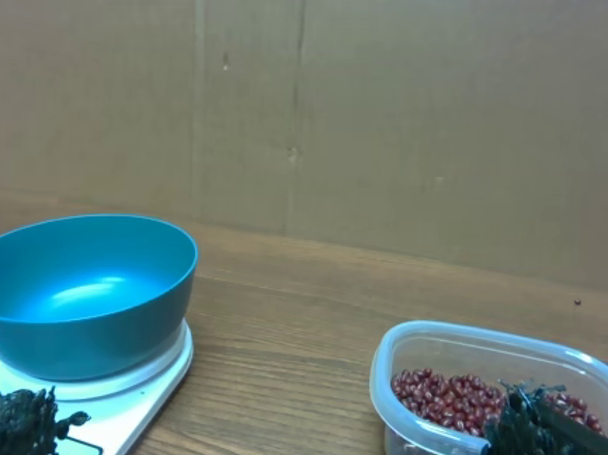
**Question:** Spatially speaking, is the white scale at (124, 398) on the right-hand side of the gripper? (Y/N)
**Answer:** N

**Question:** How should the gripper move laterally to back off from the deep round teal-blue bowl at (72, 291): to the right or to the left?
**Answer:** Right

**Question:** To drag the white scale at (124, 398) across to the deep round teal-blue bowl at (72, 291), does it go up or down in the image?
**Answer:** Up

